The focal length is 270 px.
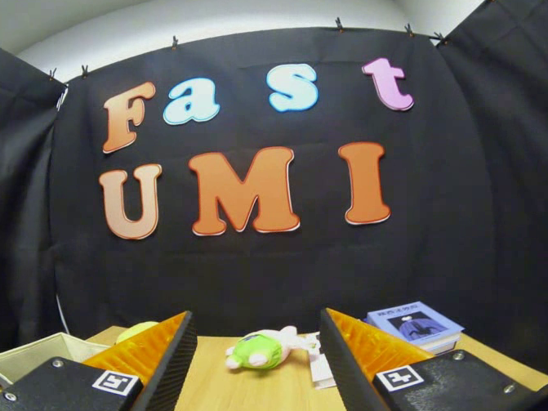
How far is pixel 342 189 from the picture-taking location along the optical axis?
88.4 centimetres

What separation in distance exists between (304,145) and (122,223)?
76.1 centimetres

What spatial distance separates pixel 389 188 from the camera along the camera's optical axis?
34.43 inches

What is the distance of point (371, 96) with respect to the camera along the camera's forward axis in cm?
91.1

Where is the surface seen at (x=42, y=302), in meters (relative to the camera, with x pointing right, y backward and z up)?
(-0.944, -0.715, -0.470)

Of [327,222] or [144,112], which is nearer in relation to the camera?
[327,222]

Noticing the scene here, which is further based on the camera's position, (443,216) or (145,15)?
(145,15)

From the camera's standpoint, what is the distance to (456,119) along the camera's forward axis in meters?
0.864

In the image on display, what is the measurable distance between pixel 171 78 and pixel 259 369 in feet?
4.134

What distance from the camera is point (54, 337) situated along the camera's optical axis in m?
0.352

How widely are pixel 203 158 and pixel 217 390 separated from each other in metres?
0.829

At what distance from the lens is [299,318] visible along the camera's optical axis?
0.837m

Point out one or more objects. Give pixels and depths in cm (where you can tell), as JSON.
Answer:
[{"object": "blue book", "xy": [415, 325], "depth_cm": 49.0}, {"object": "green plush toy", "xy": [262, 350], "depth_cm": 50.4}, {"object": "pale open box", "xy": [42, 358]}]

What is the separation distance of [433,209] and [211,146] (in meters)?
0.847

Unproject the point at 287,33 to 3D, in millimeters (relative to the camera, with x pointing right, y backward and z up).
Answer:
(74, -977, 895)

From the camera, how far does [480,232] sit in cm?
81.3

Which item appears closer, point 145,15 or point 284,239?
point 284,239

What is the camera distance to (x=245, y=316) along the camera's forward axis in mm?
846
